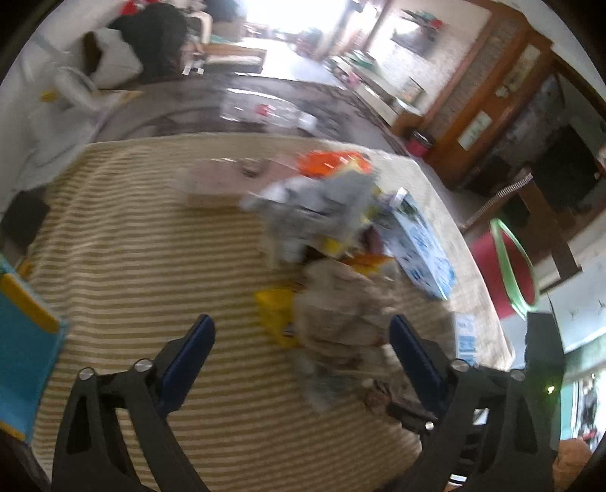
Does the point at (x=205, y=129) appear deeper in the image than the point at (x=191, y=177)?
yes
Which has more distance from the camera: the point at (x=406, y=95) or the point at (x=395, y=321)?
the point at (x=406, y=95)
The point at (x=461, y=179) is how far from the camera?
1.977 meters
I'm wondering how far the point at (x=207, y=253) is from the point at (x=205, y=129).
0.242 meters
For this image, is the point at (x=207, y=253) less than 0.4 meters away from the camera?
yes
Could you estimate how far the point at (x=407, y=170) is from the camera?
0.444 meters
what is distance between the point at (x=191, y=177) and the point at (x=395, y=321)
0.213 meters
